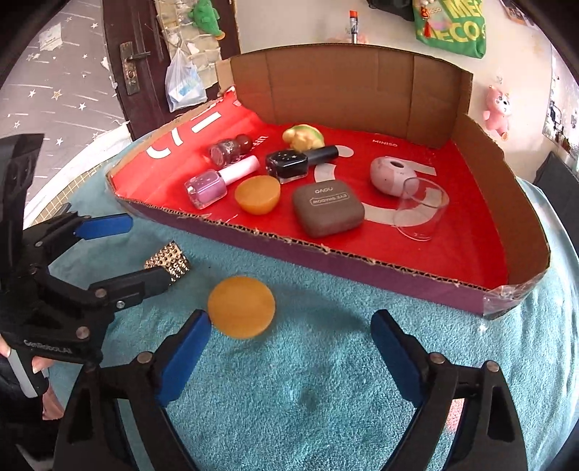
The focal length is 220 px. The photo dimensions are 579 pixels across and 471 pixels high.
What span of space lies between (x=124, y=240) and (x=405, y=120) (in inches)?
14.85

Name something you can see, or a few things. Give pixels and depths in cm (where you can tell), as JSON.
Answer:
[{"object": "orange dome", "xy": [241, 307], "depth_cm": 11.5}, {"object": "cylinder", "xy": [170, 263], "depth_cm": 13.7}, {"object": "glitter bottle", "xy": [226, 149], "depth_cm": 22.8}, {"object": "red-lined box", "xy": [362, 272]}, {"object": "purple nail polish", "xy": [208, 187], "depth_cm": 18.5}, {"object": "brown case", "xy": [328, 208], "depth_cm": 15.1}]

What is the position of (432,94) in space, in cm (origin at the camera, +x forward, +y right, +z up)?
(18.8, 18.5, 20.4)

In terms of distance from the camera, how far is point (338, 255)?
0.330 ft

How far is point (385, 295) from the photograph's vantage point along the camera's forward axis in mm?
128

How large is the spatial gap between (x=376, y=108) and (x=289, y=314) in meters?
0.289

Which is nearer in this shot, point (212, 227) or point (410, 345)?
point (410, 345)

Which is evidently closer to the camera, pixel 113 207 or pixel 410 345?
pixel 410 345

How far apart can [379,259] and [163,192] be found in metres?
0.225

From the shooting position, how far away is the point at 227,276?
14.8 centimetres

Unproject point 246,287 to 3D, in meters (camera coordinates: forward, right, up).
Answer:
(0.122, -0.024, -0.020)

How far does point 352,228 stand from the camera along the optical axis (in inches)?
6.11

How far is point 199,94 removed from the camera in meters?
0.745

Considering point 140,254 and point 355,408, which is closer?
point 355,408

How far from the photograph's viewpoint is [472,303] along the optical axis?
0.091m

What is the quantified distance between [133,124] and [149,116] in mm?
86

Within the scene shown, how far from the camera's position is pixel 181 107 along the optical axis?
74.6cm

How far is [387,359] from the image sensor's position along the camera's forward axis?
0.086 m
